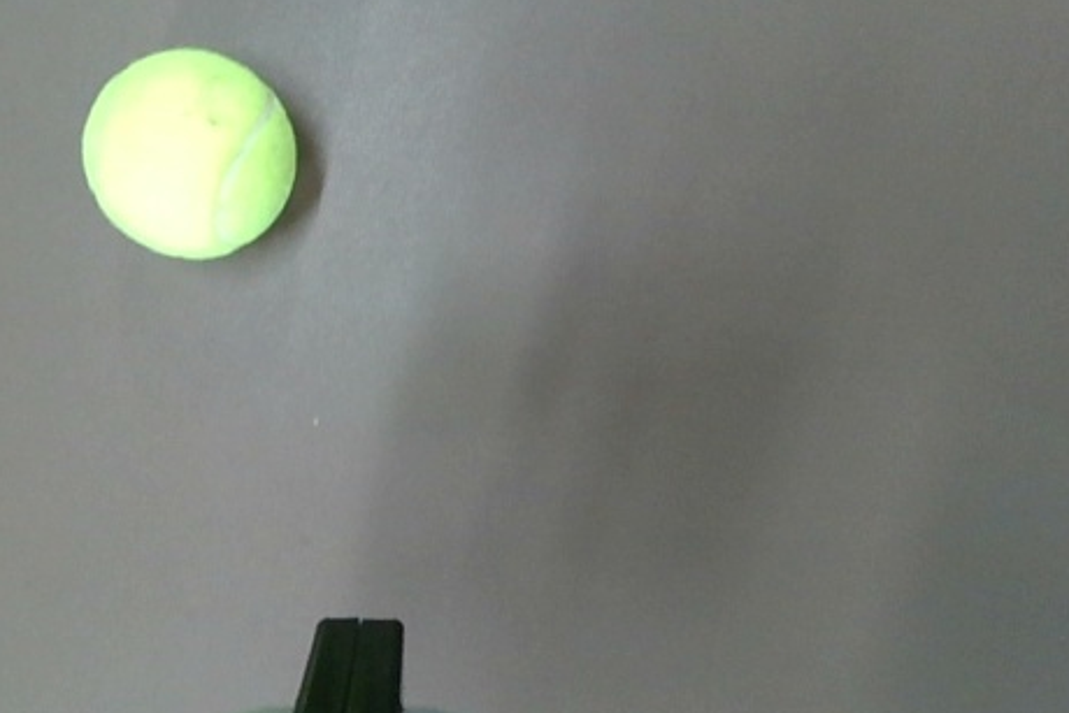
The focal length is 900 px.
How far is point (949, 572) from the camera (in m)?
0.328
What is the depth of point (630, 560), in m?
0.342
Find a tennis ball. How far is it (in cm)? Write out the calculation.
Location: (187, 140)
Edge pixels: (113, 77), (264, 228)
Apparent size = sqrt((264 - 113)^2 + (228 - 77)^2) = 214 px
Actual size: about 6.6 cm
Depth = focal length * actual size / apparent size = 900 * 6.6 / 214 = 27.8 cm
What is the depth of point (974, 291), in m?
0.312
